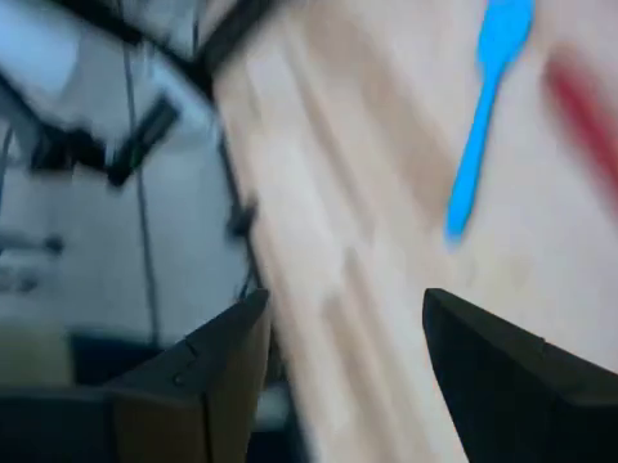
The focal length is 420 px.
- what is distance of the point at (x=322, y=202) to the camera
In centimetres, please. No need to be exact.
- 43 centimetres
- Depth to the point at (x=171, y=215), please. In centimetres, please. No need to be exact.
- 232 centimetres
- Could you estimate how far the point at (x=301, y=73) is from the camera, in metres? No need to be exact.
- 0.50 metres
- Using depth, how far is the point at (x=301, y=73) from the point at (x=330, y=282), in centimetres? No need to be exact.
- 26 centimetres
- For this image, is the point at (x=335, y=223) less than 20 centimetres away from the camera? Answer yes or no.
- no
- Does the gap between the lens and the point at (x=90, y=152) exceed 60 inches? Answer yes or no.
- no
